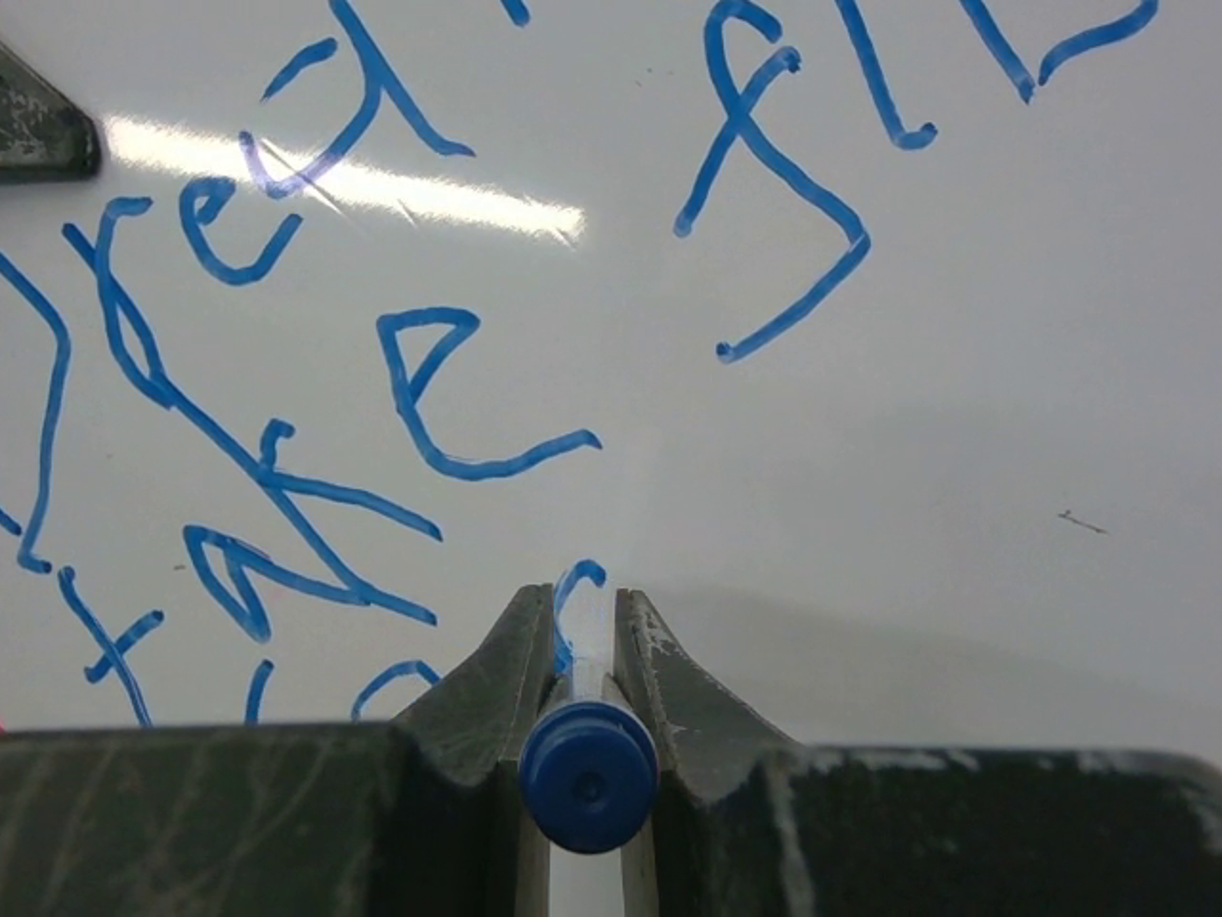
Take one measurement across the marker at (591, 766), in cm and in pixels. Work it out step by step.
Real size: about 1.5 cm
Opposite edges: (557, 845), (622, 696)
Size in pixels = sqrt((622 - 557)^2 + (845 - 696)^2) = 163 px
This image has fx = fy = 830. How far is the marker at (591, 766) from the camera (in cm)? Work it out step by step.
Depth = focal length * real size / size in pixels = 830 * 1.5 / 163 = 7.6 cm
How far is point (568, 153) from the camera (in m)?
0.169
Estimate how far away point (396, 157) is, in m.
0.173
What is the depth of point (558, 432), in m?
0.179
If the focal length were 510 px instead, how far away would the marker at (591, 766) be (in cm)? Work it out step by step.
Depth = focal length * real size / size in pixels = 510 * 1.5 / 163 = 4.7 cm
